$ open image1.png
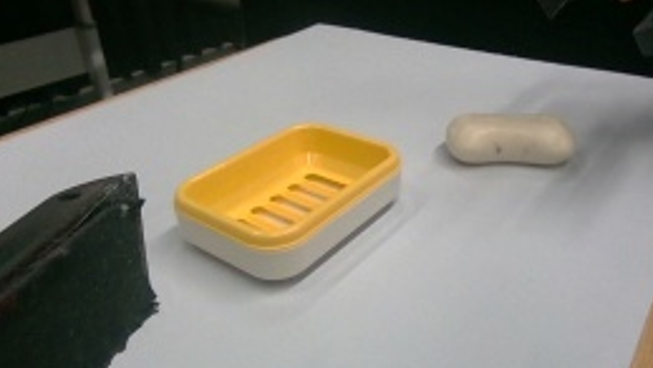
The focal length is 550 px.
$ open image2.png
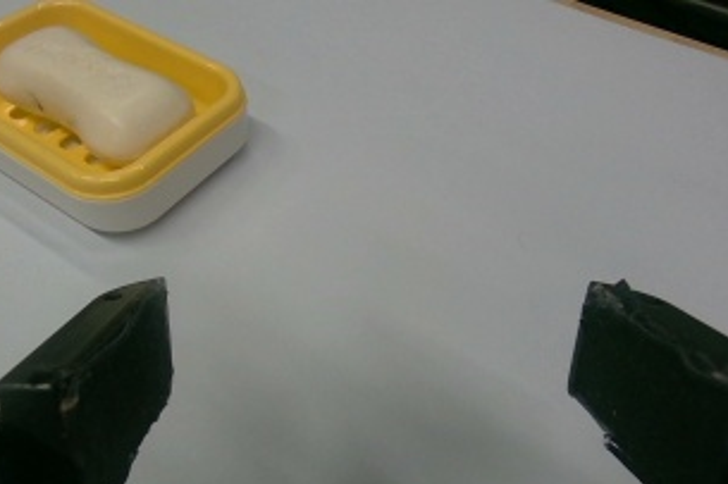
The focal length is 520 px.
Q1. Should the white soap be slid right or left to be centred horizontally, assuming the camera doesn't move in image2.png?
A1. Right.

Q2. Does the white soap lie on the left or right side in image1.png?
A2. Right.

